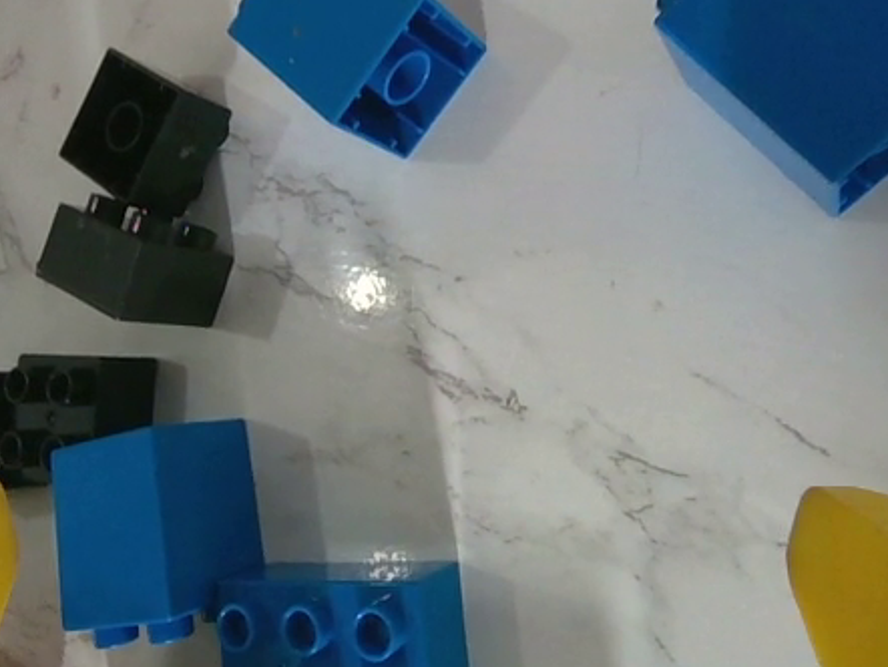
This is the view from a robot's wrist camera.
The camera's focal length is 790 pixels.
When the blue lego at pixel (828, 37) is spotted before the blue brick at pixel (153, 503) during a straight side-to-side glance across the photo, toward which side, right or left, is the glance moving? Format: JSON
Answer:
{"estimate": "left"}
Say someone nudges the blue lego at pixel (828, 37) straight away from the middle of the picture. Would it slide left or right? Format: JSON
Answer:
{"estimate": "right"}
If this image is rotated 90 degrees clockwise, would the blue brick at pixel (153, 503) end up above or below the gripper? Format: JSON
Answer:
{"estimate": "above"}
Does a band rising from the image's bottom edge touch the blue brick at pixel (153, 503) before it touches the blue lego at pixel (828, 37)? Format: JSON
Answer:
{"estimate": "yes"}
